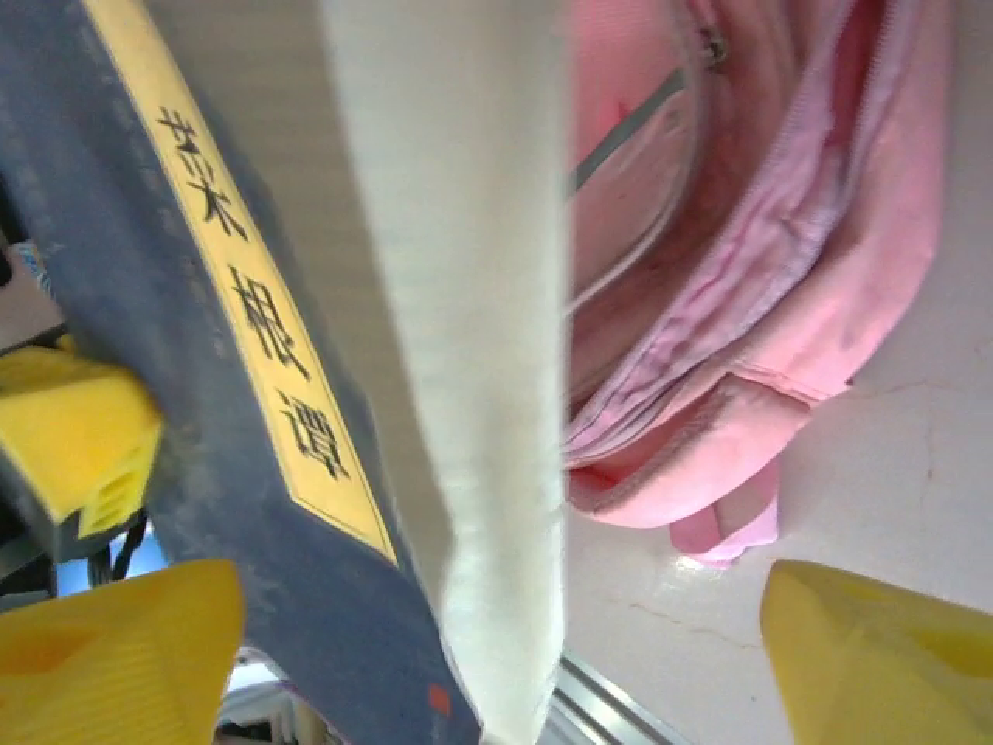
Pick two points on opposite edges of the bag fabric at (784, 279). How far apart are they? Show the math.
Physical size ≈ 13.4 cm
Endpoints: (578, 267), (916, 287)
Apparent size = √((916 - 578)² + (287 - 267)²) = 339 px
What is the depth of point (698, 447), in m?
0.250
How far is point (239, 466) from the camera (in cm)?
13.2
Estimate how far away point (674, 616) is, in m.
0.350
